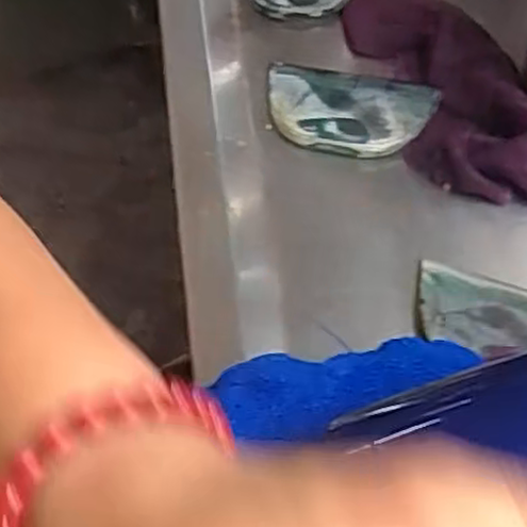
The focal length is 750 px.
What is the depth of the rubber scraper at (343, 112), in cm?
41.3
